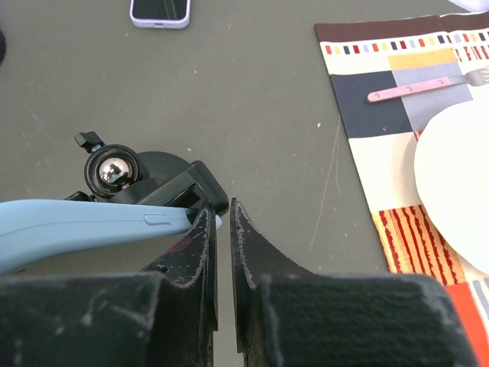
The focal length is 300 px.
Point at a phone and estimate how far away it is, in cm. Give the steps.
Location: (148, 13)
Edges: (130, 14), (189, 14)
Apparent size = 189 - 130 = 59 px
Actual size ≈ 8.3 cm
Distance = focal length * actual size / apparent size = 300 * 8.3 / 59 = 42.2 cm
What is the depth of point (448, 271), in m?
0.32
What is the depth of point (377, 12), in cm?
45.6
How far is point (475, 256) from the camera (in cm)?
30.2
